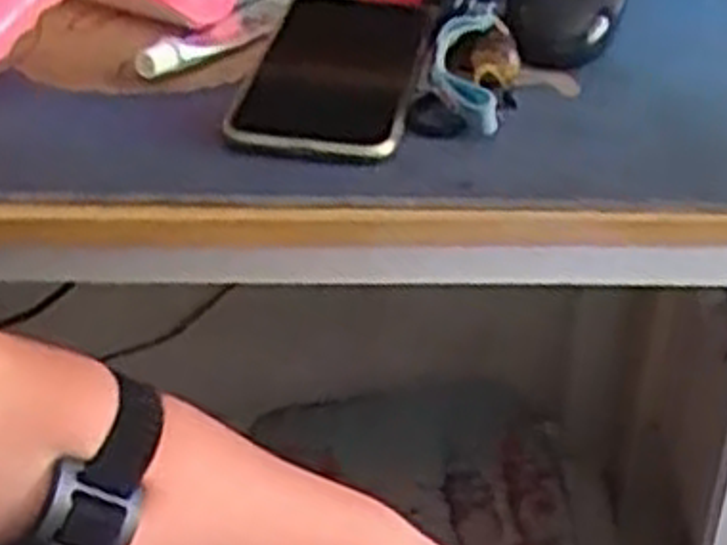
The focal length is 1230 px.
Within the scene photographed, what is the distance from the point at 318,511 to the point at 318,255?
10.6 cm

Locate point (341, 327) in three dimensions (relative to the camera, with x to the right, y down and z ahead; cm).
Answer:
(-1.9, 5.1, 113.8)

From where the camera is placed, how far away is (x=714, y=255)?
0.513 metres

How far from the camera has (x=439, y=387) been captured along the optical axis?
1.130m

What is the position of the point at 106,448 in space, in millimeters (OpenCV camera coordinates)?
(-89, 61, 438)

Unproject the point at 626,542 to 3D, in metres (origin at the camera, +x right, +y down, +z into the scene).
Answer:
(0.246, 0.252, 1.136)

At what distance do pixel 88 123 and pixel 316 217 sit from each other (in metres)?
0.127

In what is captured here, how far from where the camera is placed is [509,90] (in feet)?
1.889

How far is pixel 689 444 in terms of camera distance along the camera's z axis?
0.994 m

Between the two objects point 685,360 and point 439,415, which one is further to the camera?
point 439,415

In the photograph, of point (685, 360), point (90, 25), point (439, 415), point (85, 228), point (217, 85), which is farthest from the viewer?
point (439, 415)

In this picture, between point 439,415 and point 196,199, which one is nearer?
point 196,199

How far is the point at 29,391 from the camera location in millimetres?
427

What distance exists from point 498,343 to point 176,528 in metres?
0.639

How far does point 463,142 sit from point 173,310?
41.7 cm

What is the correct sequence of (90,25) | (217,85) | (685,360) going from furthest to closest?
(685,360) → (90,25) → (217,85)

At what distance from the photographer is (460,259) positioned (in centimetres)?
52.6

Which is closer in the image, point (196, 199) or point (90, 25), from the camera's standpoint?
point (196, 199)

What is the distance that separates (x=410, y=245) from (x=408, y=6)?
0.171m

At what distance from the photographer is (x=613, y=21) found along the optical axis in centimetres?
61.5

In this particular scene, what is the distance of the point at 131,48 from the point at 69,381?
9.22 inches

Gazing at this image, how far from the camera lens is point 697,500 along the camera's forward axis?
3.391ft

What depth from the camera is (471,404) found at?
3.687 ft
